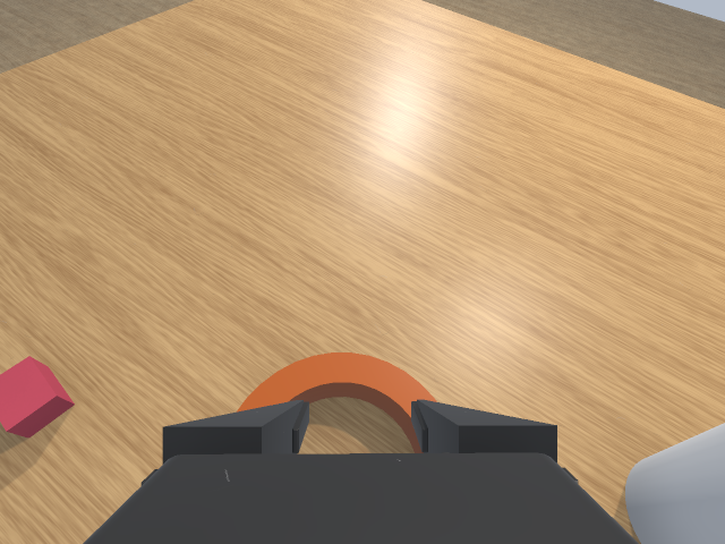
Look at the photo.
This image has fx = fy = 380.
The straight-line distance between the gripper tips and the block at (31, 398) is 0.152m.
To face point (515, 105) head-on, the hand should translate 0.152m to the right and 0.213m up.
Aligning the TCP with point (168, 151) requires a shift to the left.
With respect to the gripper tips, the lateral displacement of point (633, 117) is 0.271m to the right.
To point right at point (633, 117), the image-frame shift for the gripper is up.
